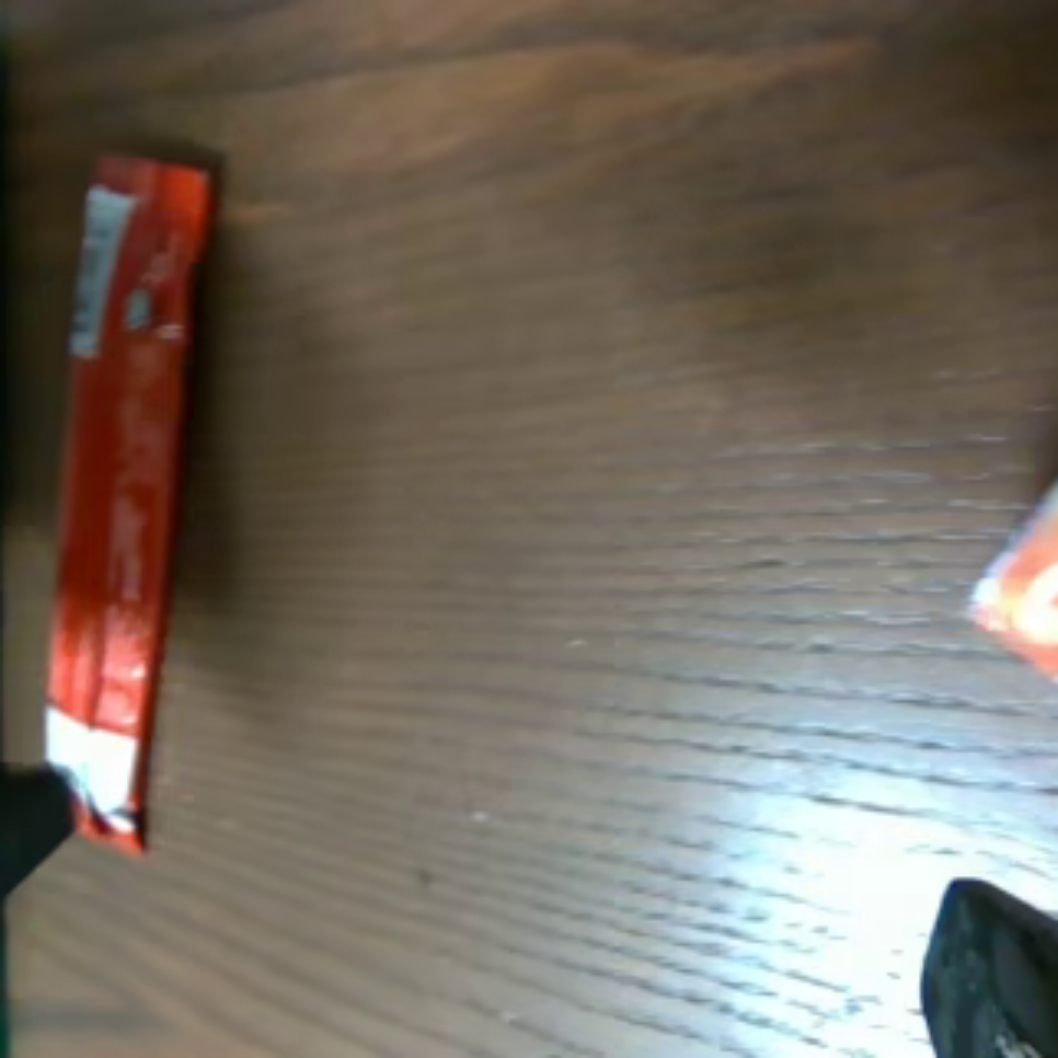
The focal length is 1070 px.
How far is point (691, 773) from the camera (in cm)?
16.2
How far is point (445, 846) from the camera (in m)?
0.195
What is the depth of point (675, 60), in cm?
14.9
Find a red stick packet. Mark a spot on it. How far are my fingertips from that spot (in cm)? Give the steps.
Where the fingertips would meet: at (391, 979), depth ≈ 9.5 cm
Red stick packet: at (146, 208), depth ≈ 21.4 cm
Forward = object depth - fingertip depth = 21.4 - 9.5 = 11.9 cm
Right of the fingertips ≈ -5.0 cm
Down from the fingertips ≈ -11.1 cm
Distance = √(forward² + right² + down²) = √(11.9² + (-5.0)² + (-11.1)²) = 17.0 cm
